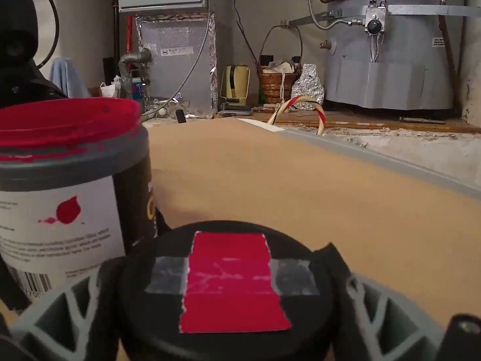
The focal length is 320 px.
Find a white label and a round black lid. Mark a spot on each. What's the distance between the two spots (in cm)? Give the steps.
White label: pixel (52, 234), depth ≈ 10.4 cm
Round black lid: pixel (275, 287), depth ≈ 9.3 cm
Offset in the image plane ≈ 7.4 cm
Depth offset = 10.4 - 9.3 = 1.1 cm
Straight-line distance = sqrt(offset in the image plane^2 + depth offset^2) = sqrt(7.4^2 + 1.1^2) = 7.5 cm
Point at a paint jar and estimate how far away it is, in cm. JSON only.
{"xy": [61, 168], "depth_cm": 9.8}
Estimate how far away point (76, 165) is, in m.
0.100
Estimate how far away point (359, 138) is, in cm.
124.5
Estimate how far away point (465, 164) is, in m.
1.225
